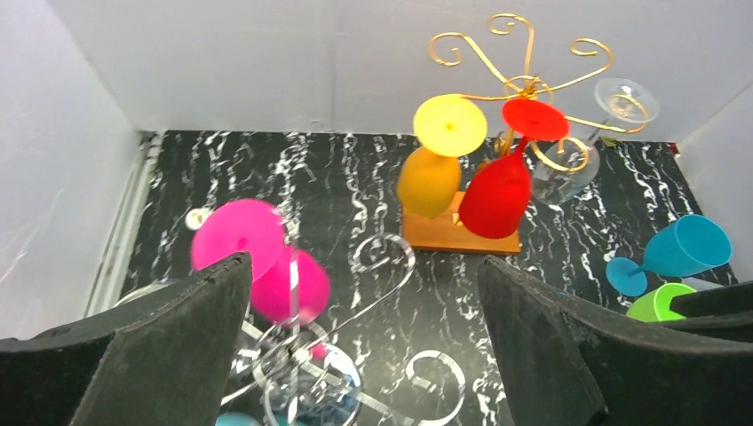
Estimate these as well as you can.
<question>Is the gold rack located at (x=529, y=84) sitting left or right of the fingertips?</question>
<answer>I'm going with right.</answer>
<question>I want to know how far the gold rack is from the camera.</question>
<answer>Close to 0.438 meters.</answer>
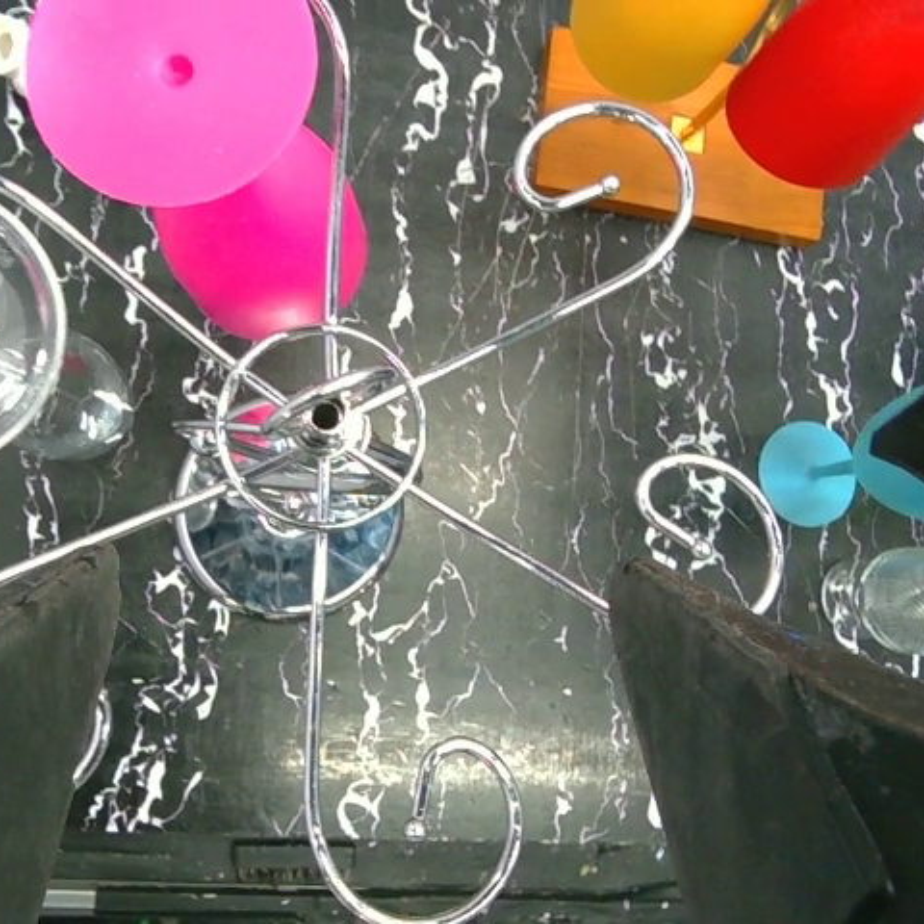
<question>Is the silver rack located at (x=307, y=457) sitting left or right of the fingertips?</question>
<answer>I'm going with left.</answer>
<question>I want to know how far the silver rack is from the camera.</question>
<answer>Close to 0.223 meters.</answer>
